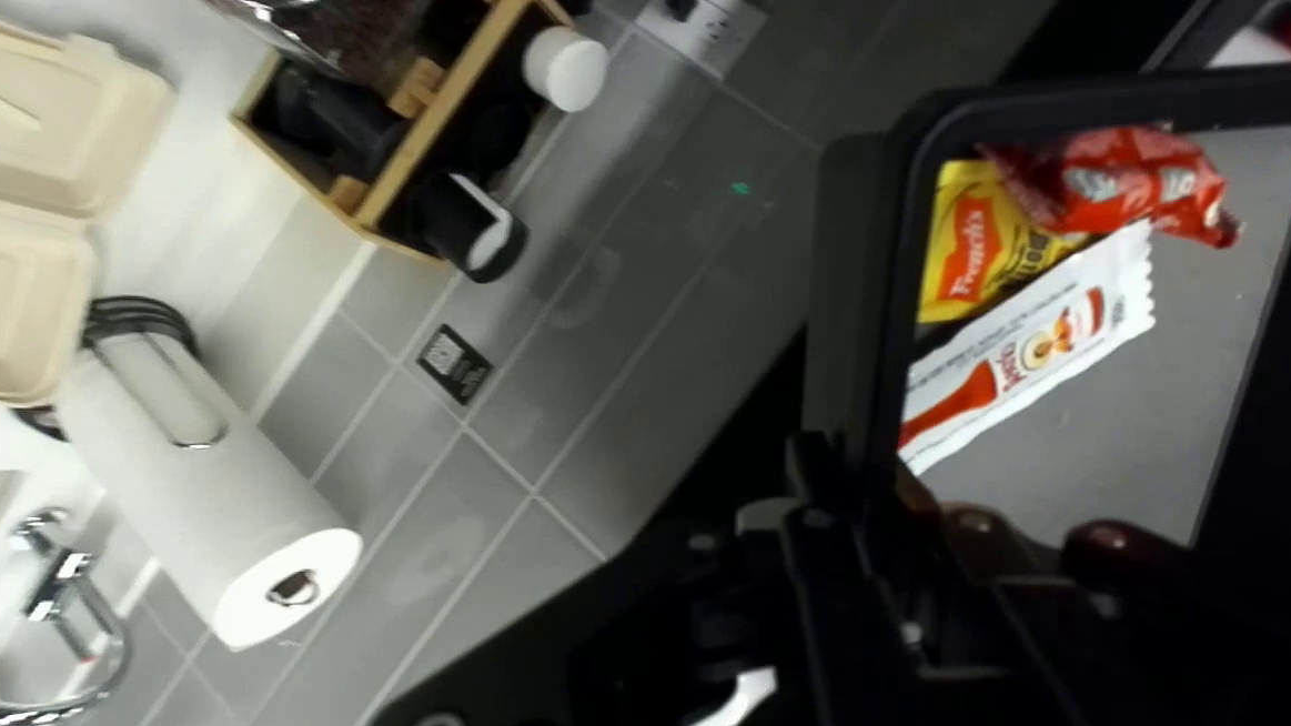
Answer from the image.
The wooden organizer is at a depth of 677mm.
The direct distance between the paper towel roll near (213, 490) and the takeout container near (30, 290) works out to 216mm.
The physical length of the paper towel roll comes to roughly 300mm.
